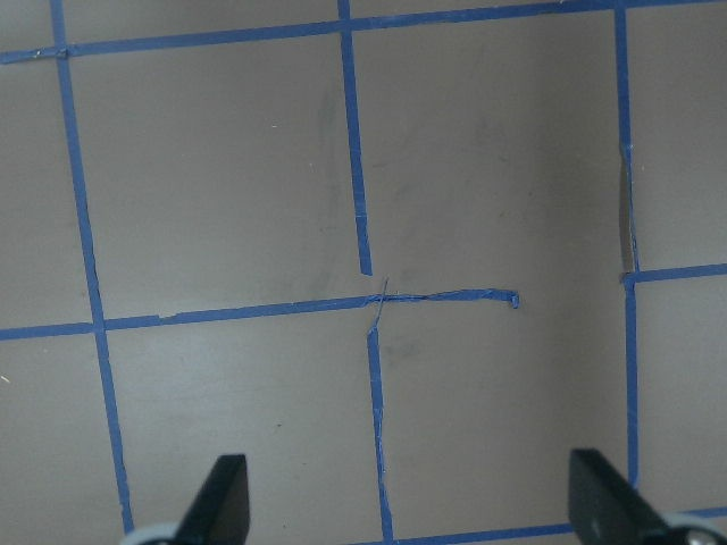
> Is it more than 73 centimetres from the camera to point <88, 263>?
no
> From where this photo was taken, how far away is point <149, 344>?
approximately 47.8 centimetres
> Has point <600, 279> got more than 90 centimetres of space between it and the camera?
no
